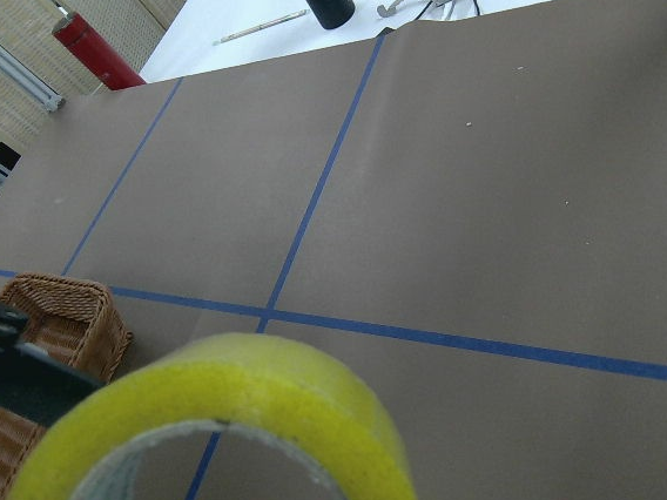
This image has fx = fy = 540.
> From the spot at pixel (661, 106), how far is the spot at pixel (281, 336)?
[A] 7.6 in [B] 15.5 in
[B] 15.5 in
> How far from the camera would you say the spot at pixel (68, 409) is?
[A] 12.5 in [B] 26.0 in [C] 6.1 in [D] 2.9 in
[A] 12.5 in
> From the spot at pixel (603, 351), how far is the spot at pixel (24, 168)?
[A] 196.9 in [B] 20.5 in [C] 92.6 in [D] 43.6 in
[D] 43.6 in
